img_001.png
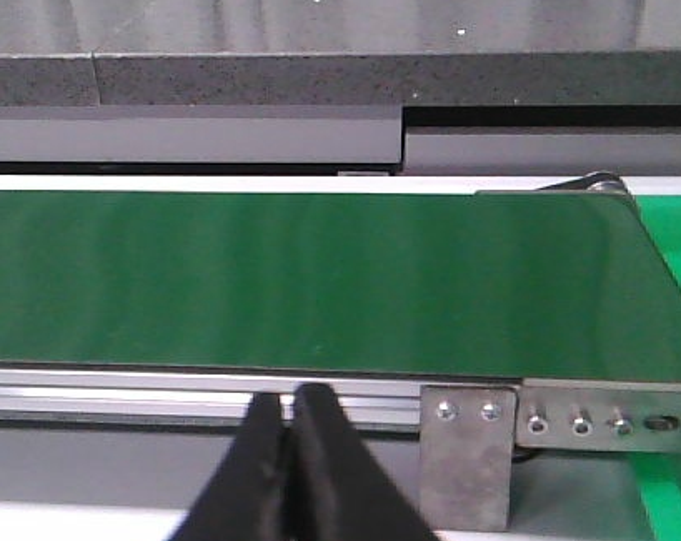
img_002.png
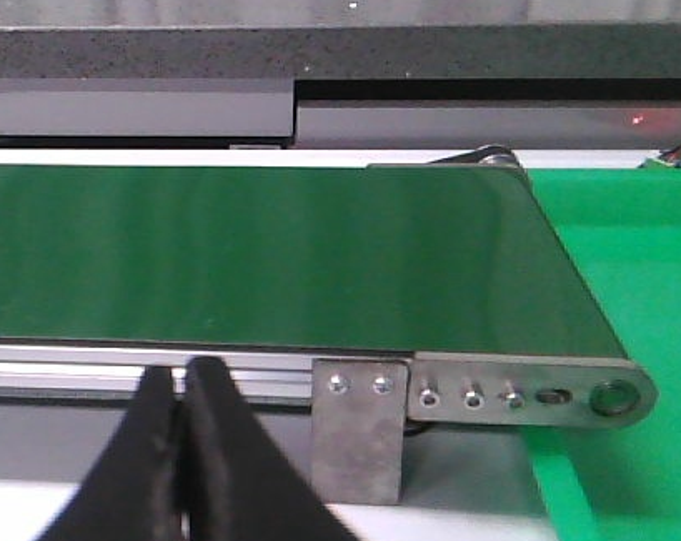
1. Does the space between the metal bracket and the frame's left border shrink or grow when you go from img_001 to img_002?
Shrink
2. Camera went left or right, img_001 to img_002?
Right
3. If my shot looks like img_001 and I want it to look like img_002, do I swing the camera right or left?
Right
